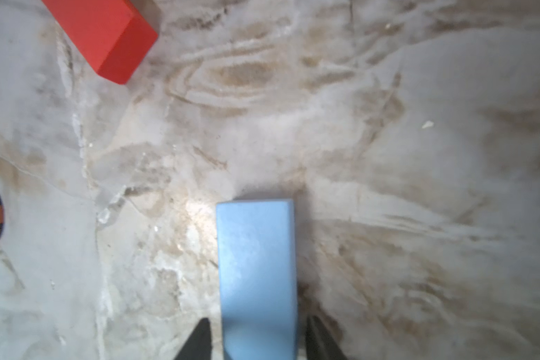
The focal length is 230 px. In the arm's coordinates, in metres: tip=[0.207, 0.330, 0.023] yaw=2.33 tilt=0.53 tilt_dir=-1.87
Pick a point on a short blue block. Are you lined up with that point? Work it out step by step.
Short blue block: at (254, 224)
Spot straight below the gripper: (261, 330)
Gap right in the image ≈ 0.000 m
Gap up in the image ≈ 0.041 m
Image right, in the arm's axes = (cos(yaw), sin(yaw)) = (cos(2.33), sin(2.33)) = (-0.688, 0.725)
Image up, in the arm's axes = (-sin(yaw), cos(yaw)) = (-0.725, -0.688)
Move = gap right * image right + gap up * image up = 0.000 * (-0.688, 0.725) + 0.041 * (-0.725, -0.688) = (-0.030, -0.028) m
Target = tip + move = (0.207, 0.330) + (-0.030, -0.028) = (0.177, 0.302) m
Distance to move = sqrt((-0.030)^2 + (-0.028)^2) = 0.041 m
Lined up (within 0.02 m)? 0.041 >= 0.02, so no
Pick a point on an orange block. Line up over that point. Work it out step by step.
Orange block: at (101, 21)
Spot straight below the gripper: (261, 330)
Gap right in the image ≈ -0.067 m
Gap up in the image ≈ 0.120 m
Image right, in the arm's axes = (cos(yaw), sin(yaw)) = (cos(2.33), sin(2.33)) = (-0.688, 0.725)
Image up, in the arm's axes = (-sin(yaw), cos(yaw)) = (-0.725, -0.688)
Move = gap right * image right + gap up * image up = -0.067 * (-0.688, 0.725) + 0.120 * (-0.725, -0.688) = (-0.041, -0.131) m
Target = tip + move = (0.207, 0.330) + (-0.041, -0.131) = (0.166, 0.199) m
Distance to move = sqrt((-0.041)^2 + (-0.131)^2) = 0.137 m
Lined up to begin with (within 0.02 m)? 0.137 >= 0.02, so no
